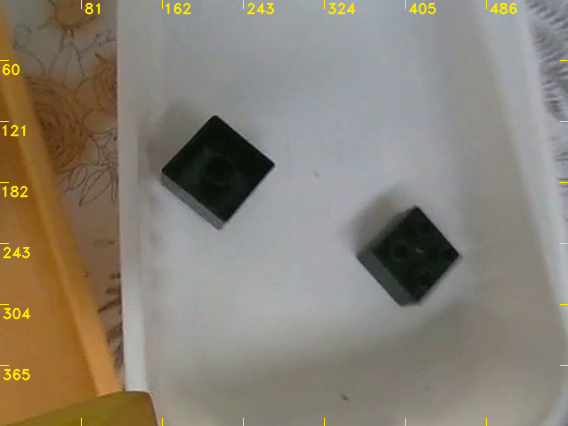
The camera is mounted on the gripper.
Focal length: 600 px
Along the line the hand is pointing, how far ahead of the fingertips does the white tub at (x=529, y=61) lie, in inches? 7.1
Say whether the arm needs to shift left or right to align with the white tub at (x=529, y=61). right
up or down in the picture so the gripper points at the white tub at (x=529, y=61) up
